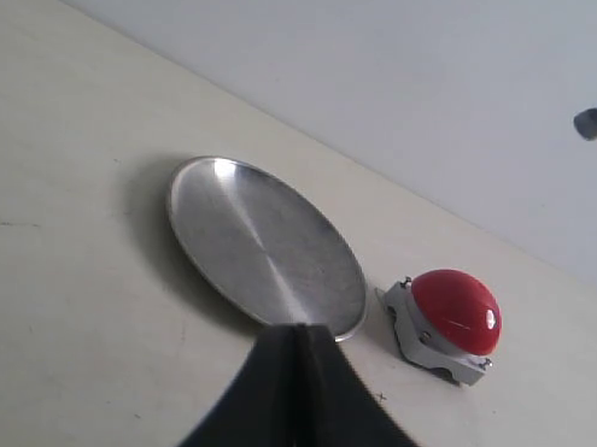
am i right that the spot at x=536, y=12 is further from camera than the spot at x=157, y=129
Options: Yes | No
Answer: Yes
Work out how far the spot at x=12, y=157 is from the camera's viewpoint.
Options: 239 mm | 401 mm
Answer: 401 mm
The spot at x=83, y=282 vs the spot at x=422, y=368: is the first one nearer the camera?
Options: Yes | No
Answer: Yes
Between the spot at x=484, y=392 and the spot at x=30, y=166, which is further from where the shot was taken?
Options: the spot at x=30, y=166 | the spot at x=484, y=392
Answer: the spot at x=484, y=392
